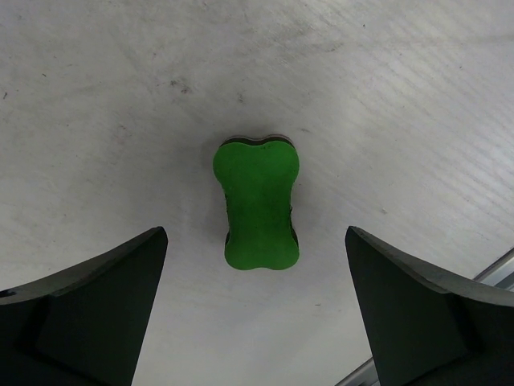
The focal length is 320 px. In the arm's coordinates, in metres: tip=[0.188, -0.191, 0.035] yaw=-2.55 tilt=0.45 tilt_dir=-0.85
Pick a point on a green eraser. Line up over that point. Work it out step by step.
Green eraser: pixel (255, 172)
Where the gripper would land: (256, 223)
Error right in the picture ≈ 0.000 m
Error up in the picture ≈ 0.027 m
Picture right, in the arm's axes = (cos(yaw), sin(yaw)) = (cos(-2.55), sin(-2.55)) = (-0.830, -0.558)
Picture up, in the arm's axes = (-sin(yaw), cos(yaw)) = (0.558, -0.830)
Move = error right · picture right + error up · picture up = 0.000 · (-0.830, -0.558) + 0.027 · (0.558, -0.830) = (0.015, -0.022) m
Target = tip + move = (0.188, -0.191) + (0.015, -0.022) = (0.203, -0.213) m
Distance to move = √(0.015² + (-0.022)²) = 0.027 m
Lined up before the move (within 0.02 m)? 0.027 ≥ 0.02, so no
